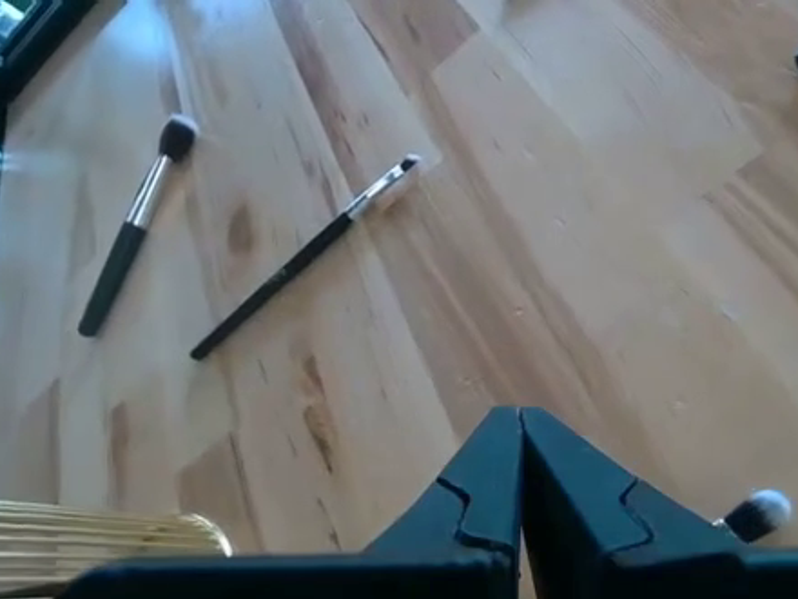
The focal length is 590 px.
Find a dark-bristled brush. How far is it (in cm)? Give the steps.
Location: (178, 135)
Edge pixels: (79, 333), (187, 119)
Apparent size = √((187 − 79)² + (333 − 119)²) = 240 px
Real size ≈ 14.1 cm
Depth = focal length × real size ÷ apparent size = 590 × 14.1 ÷ 240 = 34.7 cm
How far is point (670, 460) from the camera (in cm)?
15.6
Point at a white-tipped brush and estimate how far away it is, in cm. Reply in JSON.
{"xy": [762, 514], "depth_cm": 13.8}
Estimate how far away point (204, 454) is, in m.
0.256
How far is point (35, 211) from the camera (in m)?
0.461
